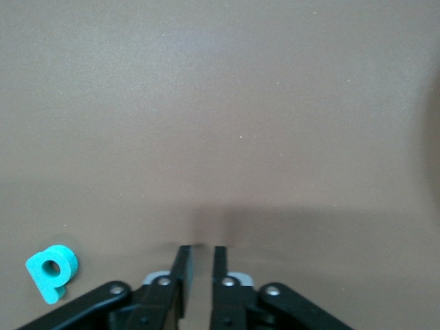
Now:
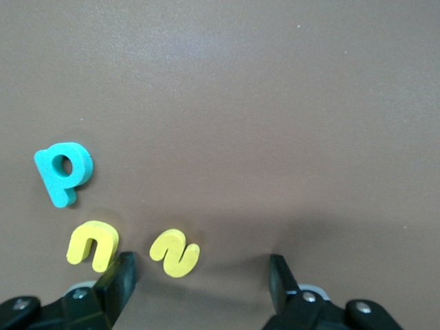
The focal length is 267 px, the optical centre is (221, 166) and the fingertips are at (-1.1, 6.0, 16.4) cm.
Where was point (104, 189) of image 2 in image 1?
[89, 280]
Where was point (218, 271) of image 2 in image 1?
out of view
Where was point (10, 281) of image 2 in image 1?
out of view
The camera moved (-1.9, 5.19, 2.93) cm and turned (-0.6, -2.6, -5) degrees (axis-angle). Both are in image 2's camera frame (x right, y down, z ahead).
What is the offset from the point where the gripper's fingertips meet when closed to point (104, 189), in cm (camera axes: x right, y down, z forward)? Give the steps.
Same point in image 1: (89, 280)
Lens distortion: small
With the camera's turn undone = (89, 280) rotated by (0.6, 2.6, 5) degrees = (95, 263)
Disparity in y = 263 - 189 = 74 px
Pixels from centre = 263 - 166 = 97 px
Depth = (focal length * move down - pixels from centre * move ahead) / disparity = (267 * 5.19 - 97 * 2.93) / 74 = (1385.73 - 284.21) / 74 = 1101.52 / 74 = 14.9 cm
Right of the camera = (x - centre x) * depth / focal length = (104 - 221) * 14.9 / 267 = -6.5 cm
Down from the camera = (y - centre y) * depth / focal length = (189 - 166) * 14.9 / 267 = 1.3 cm
From the fingertips = (right, down, depth) - fingertips = (-6.5, 1.3, 14.9) - (-1.1, 6.0, 16.4) = (-5.4, -4.7, -1.5) cm
Between the fingers? no
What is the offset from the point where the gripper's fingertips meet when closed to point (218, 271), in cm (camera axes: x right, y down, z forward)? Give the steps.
Same point in image 1: out of view, so can't triangulate
Estimated depth: about 14.7 cm
Right of the camera = (x - centre x) * depth / focal length = (218 - 221) * 14.7 / 267 = -0.2 cm
Down from the camera = (y - centre y) * depth / focal length = (271 - 166) * 14.7 / 267 = 5.8 cm
From the fingertips = (right, down, depth) - fingertips = (-0.2, 5.8, 14.7) - (-1.1, 6.0, 16.4) = (0.9, -0.2, -1.7) cm
Between the fingers? yes
